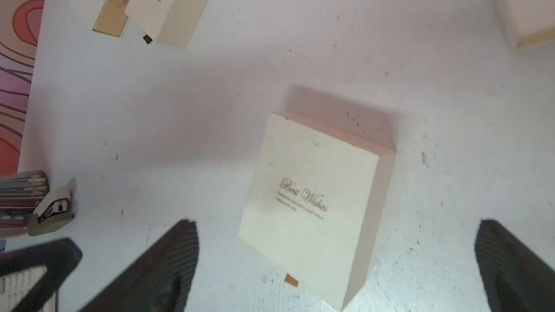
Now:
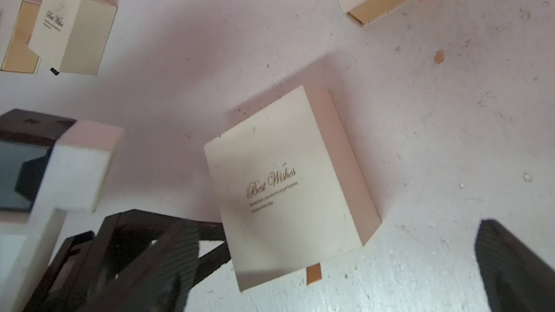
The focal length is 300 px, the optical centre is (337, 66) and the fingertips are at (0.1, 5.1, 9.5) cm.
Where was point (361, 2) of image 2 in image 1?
[546, 27]
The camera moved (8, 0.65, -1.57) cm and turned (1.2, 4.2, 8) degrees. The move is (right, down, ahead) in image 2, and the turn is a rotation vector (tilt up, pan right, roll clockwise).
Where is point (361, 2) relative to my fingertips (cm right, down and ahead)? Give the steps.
Match in image 1: (546, 27)
Lens distortion: small
Without the rotation = (546, 27) rotated by (-1.2, -4.2, -8) degrees = (508, 9)
Shift in x = 508 − 361 = 147 px
Pixels from centre = 508 − 337 = 171 px
Depth = (focal length × move right − pixels from centre × move ahead) / shift = (300 × 8 − 171 × (-1.57)) / 147 = (2400 − (-268.47)) / 147 = 2668.47 / 147 = 18.2 cm
Right of the camera ≈ 1.5 cm
Down from the camera ≈ -3.6 cm
From the fingertips = (right, down, depth) − fingertips = (1.5, -3.6, 18.2) − (0.1, 5.1, 9.5) = (1.4, -8.7, 8.7) cm
Between the fingers? no
